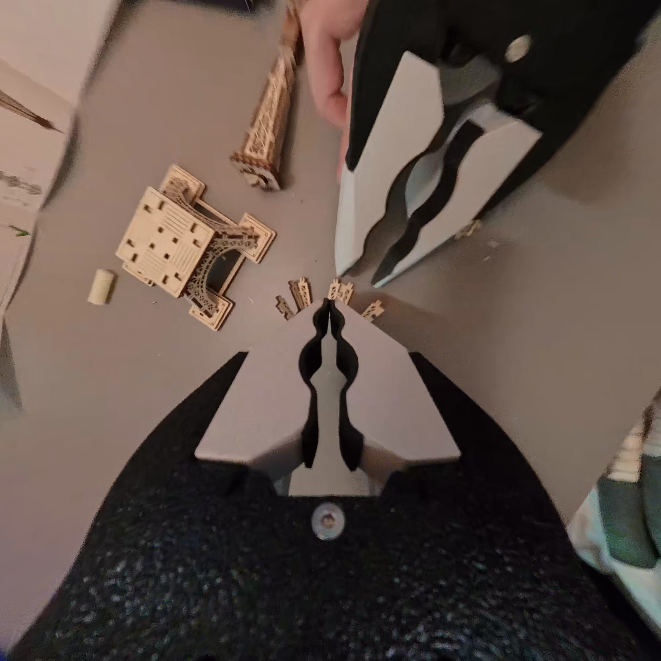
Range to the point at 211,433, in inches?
2.7 in.
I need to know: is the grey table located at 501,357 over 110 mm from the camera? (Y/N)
Y.
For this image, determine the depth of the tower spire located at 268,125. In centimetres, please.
16.6 cm.
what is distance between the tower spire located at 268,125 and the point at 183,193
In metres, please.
0.073 m.
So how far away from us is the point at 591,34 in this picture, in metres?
0.091 m.
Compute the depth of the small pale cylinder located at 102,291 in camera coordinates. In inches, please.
8.0 in.
